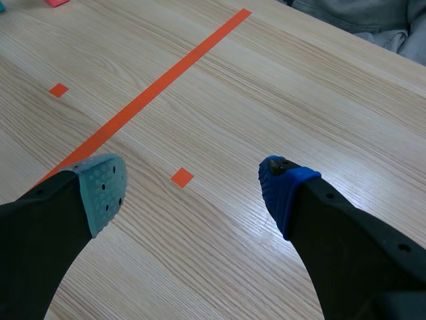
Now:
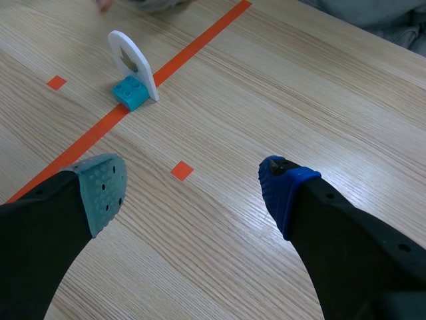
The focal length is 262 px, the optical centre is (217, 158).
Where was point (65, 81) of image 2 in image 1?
[67, 89]
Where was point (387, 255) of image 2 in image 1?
on the gripper
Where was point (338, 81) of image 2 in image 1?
[337, 89]
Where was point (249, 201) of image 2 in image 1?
[249, 208]
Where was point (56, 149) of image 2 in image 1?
[57, 156]
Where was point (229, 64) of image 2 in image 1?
[229, 72]
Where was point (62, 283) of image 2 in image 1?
[62, 290]
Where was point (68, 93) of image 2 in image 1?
[70, 100]
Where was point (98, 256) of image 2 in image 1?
[99, 263]
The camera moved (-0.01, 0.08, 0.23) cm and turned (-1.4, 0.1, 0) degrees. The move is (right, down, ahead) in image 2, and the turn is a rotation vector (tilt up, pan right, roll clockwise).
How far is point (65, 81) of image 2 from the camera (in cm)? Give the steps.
In image 1: (67, 89)
Lens distortion: small
Corrected for the turn = (67, 89) rotated by (1.4, -0.1, 0) degrees = (65, 82)
Disparity in y = 82 - 81 = 1 px, too small to triangulate
Estimated depth: about 35.4 cm
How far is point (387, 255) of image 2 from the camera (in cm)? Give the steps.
In image 1: it moves with the camera, so can't triangulate
Estimated depth: about 6.4 cm
